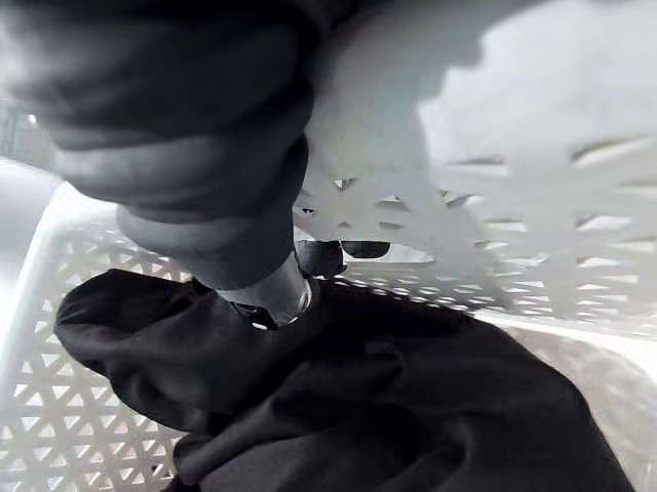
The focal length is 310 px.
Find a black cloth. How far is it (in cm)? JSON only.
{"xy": [382, 394], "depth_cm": 11.3}
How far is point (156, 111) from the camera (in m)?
0.04
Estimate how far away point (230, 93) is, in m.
0.04
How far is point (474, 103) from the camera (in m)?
0.05
